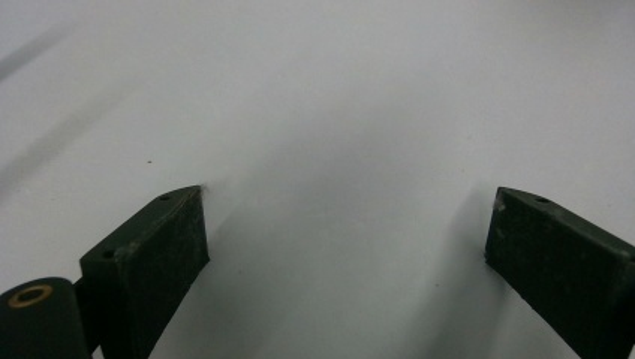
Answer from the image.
Operator: Answer this for the image: the spot at pixel (384,302) closer to the camera than the spot at pixel (152,311)?
Robot: no
Operator: Distance, the spot at pixel (39,45) to the spot at pixel (270,83)? Use a full sentence.
Robot: Measured in 3D, the distance from the spot at pixel (39,45) to the spot at pixel (270,83) is 10.0 cm.
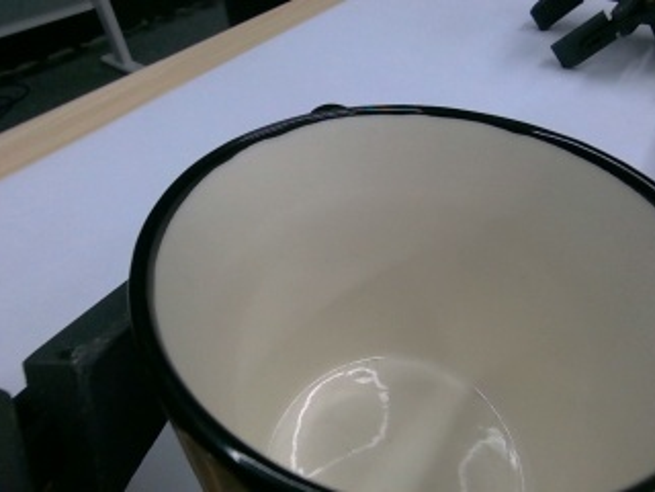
Operator: Answer this for the image: the spot at pixel (535,320) closer to the camera than the spot at pixel (398,294)?
Robot: yes
Operator: Distance, the spot at pixel (533,214) to the spot at pixel (549,283)? Use a full sentence.
Robot: Measured in 3D, the distance from the spot at pixel (533,214) to the spot at pixel (549,283) is 1.6 cm.
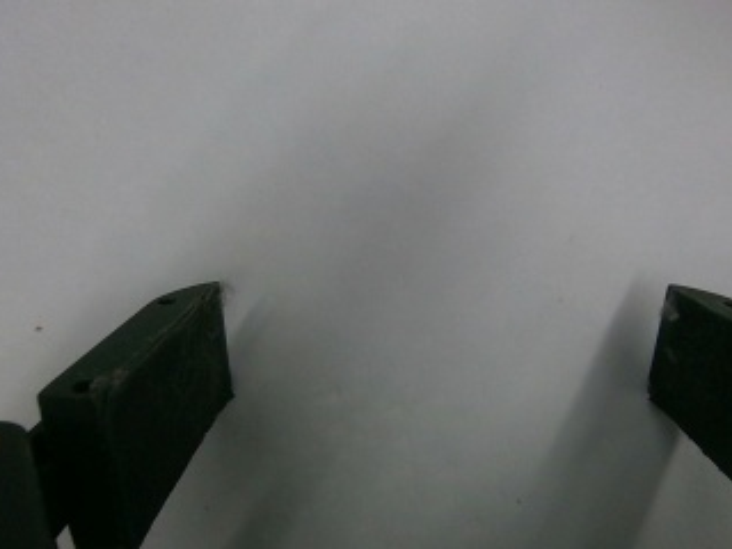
Operator: Answer this for the image: the spot at pixel (179,392) closer to the camera than the spot at pixel (616,46)?
Robot: yes
Operator: Distance, the spot at pixel (648,35) to the spot at pixel (10,117)? Use a full sentence.
Robot: Measured in 3D, the distance from the spot at pixel (648,35) to the spot at pixel (10,117) is 15.3 cm.
